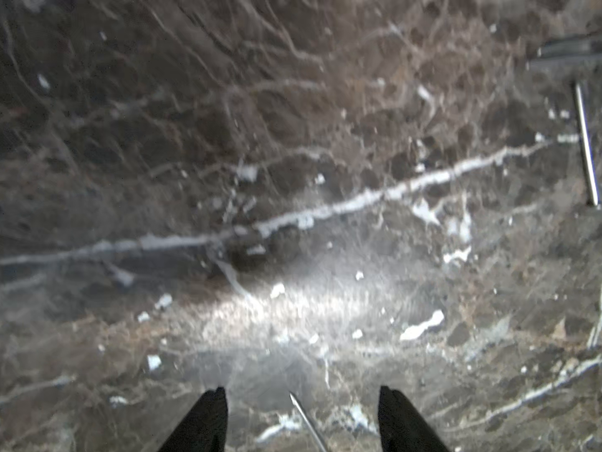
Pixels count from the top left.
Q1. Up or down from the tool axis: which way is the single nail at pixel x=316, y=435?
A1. Down

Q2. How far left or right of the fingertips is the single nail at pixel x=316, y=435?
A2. Right 8 millimeters

